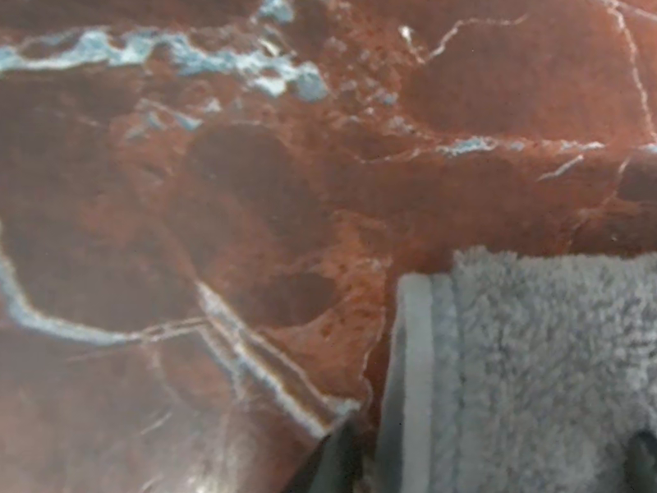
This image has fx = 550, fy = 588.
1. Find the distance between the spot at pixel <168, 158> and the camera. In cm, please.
Approximately 10.2 centimeters.
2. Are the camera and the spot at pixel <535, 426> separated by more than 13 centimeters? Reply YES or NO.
NO
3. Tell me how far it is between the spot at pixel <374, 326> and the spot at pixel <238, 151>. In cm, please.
Around 3.7 centimeters.
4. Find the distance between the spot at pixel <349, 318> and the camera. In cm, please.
Roughly 10.5 centimeters.
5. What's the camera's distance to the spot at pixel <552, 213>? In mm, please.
It's roughly 98 millimeters from the lens.
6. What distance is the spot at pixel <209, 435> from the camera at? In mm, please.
111 millimeters, roughly.
